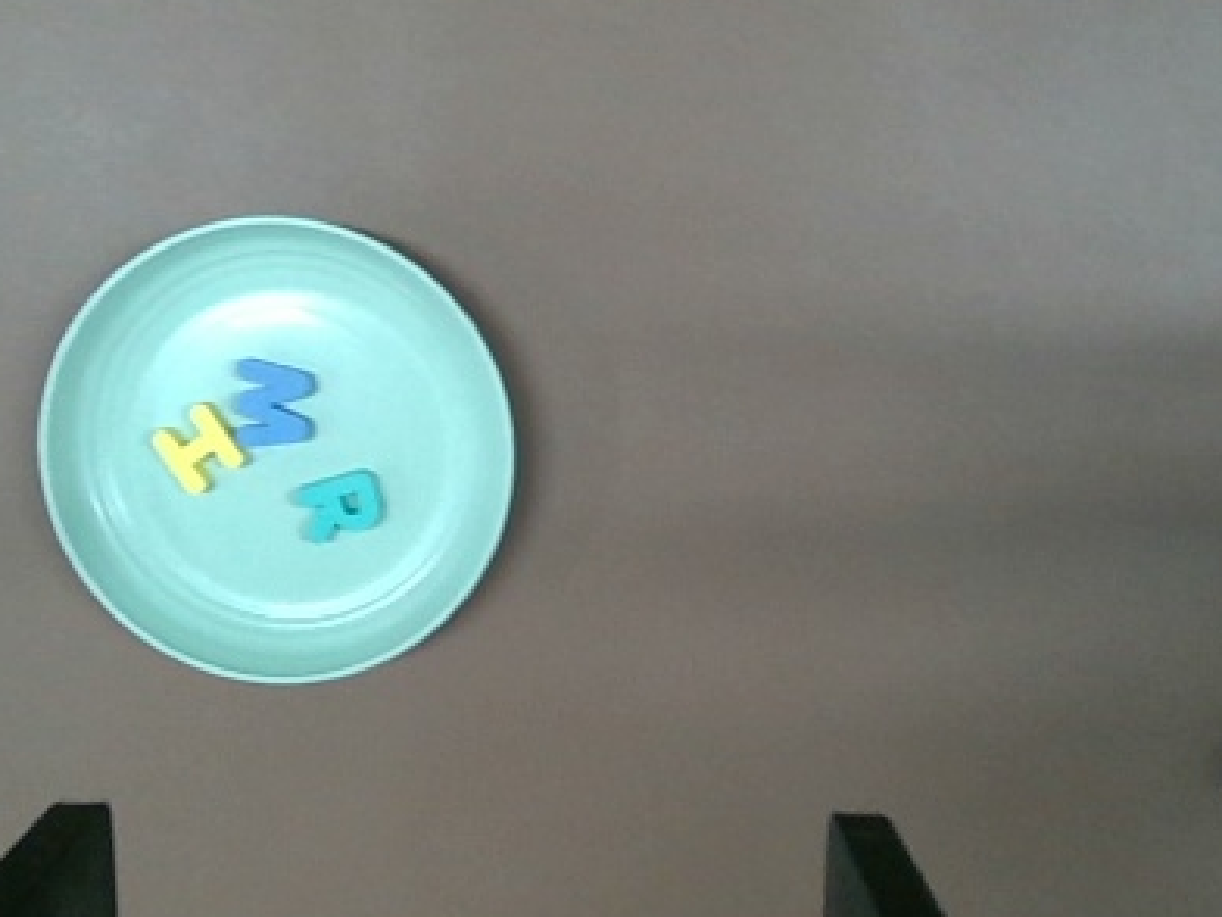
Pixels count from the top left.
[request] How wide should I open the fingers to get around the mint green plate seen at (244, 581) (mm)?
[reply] 199 millimeters
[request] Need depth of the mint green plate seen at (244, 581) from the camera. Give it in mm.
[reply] 534 millimeters
